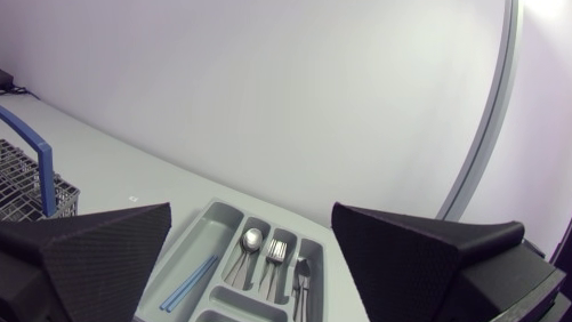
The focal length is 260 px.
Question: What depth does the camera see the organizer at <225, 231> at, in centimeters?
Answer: About 57.0 cm.

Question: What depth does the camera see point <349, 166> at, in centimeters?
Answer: About 80.9 cm.

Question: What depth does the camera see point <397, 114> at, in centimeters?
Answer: About 76.7 cm.

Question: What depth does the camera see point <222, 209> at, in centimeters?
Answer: About 57.8 cm.

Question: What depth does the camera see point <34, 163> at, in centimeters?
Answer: About 25.9 cm.

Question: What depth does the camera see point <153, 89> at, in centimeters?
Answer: About 70.5 cm.

